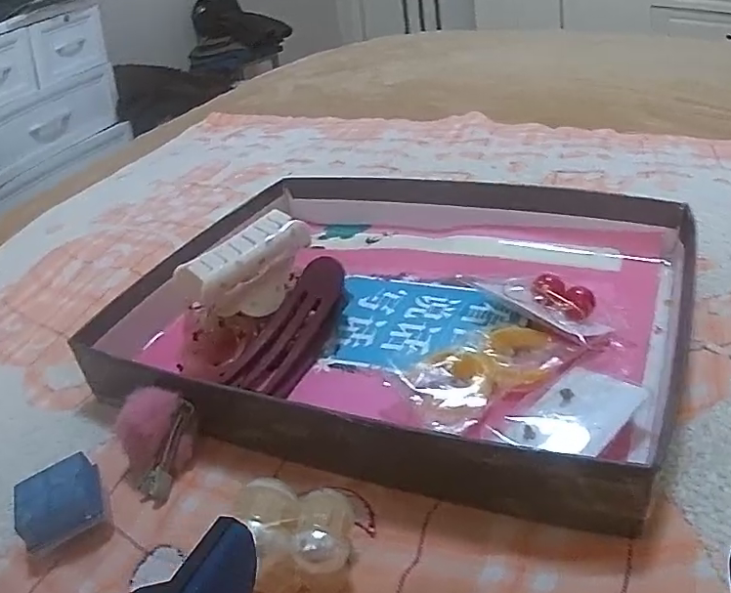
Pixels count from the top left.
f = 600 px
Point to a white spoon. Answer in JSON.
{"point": null}
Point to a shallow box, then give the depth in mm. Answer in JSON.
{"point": [499, 474], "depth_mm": 196}
